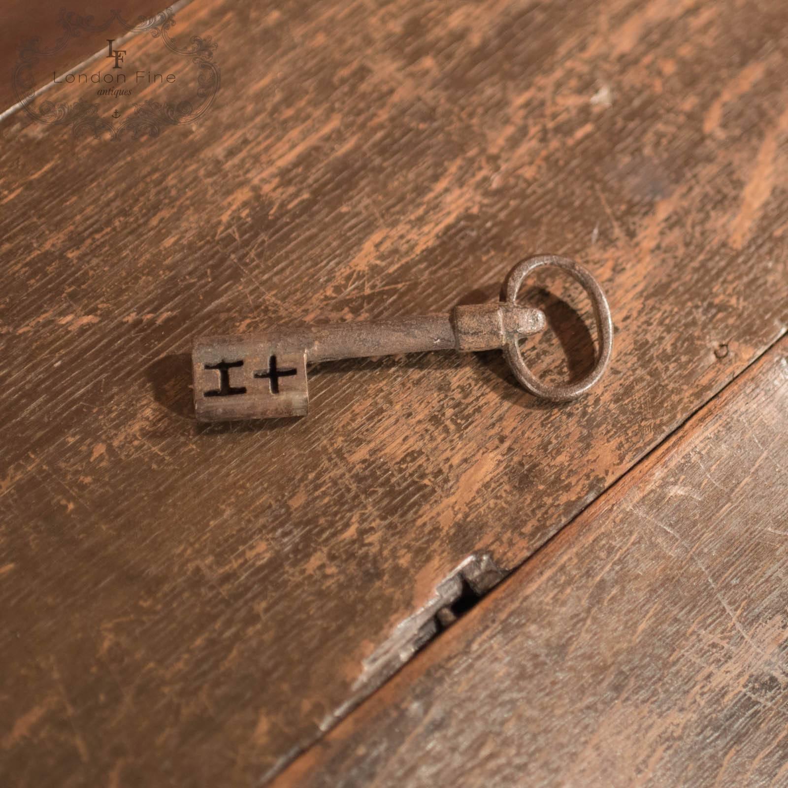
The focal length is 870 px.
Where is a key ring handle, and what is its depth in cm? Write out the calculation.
Position in the image: (599, 319)
Endpoints: (553, 254), (564, 401)
Apparent size = √((564 − 553)² + (401 − 254)²) = 147 px
True size ≈ 3.7 cm
Depth = focal length × true size ÷ apparent size = 870 × 3.7 ÷ 147 = 21.9 cm
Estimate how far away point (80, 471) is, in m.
0.21
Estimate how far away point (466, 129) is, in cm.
24.1
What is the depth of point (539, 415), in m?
0.22
